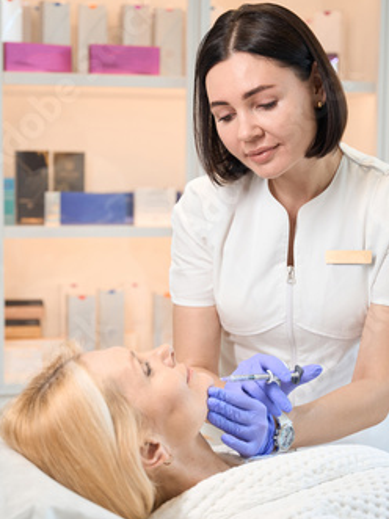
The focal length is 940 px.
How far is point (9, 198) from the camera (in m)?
2.844
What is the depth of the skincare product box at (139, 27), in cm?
293.4
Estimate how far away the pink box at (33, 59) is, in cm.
283.0
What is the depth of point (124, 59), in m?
2.914
